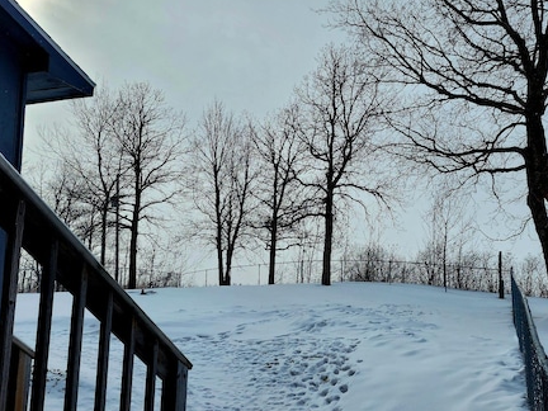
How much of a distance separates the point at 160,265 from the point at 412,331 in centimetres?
3065

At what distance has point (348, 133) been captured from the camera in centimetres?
2533

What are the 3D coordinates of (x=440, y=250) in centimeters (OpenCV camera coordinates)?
(1020, 275, 3069)

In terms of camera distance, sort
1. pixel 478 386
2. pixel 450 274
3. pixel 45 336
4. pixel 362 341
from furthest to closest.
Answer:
pixel 450 274 → pixel 362 341 → pixel 478 386 → pixel 45 336

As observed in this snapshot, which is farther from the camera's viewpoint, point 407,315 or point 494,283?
point 494,283

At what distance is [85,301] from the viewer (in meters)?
2.32

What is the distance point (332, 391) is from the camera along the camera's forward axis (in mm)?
7201

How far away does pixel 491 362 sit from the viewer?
7283mm

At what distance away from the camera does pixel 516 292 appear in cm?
948

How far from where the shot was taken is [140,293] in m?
20.8

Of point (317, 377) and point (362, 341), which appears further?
point (362, 341)

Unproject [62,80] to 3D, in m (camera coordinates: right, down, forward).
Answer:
(-2.99, -1.77, 7.70)

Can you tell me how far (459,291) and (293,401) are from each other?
17.3m

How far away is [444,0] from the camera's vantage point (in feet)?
48.1

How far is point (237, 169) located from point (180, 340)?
20914 millimetres

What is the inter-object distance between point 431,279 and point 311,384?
24.5m

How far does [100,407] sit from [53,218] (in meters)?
0.88

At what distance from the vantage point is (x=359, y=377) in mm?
7485

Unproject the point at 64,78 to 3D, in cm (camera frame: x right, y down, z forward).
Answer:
(-294, -178, 761)

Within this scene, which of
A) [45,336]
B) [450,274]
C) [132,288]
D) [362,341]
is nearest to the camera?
[45,336]

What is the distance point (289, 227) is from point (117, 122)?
415 inches

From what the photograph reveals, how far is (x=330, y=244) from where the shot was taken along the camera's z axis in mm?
24224

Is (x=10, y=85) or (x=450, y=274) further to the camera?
(x=450, y=274)
